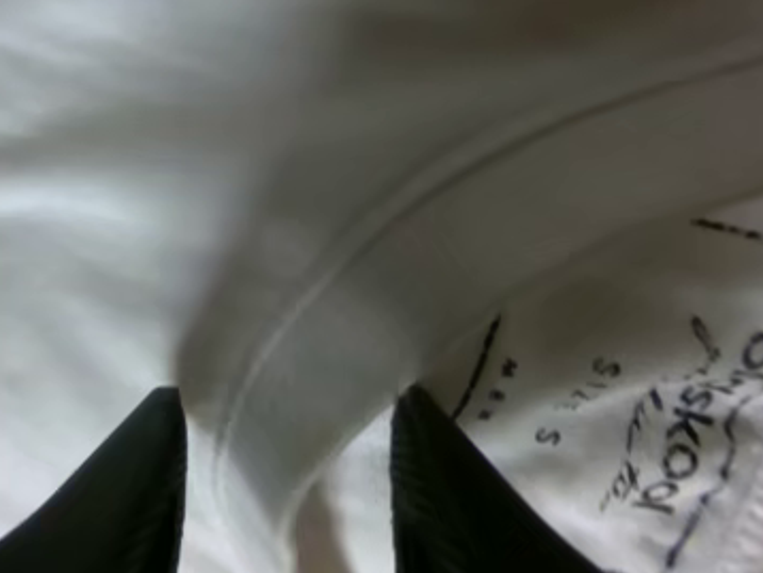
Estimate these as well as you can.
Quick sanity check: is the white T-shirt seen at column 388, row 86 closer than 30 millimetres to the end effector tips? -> No.
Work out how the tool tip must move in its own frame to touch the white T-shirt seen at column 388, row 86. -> 14 millimetres to the right, 44 millimetres up, 23 millimetres forward.
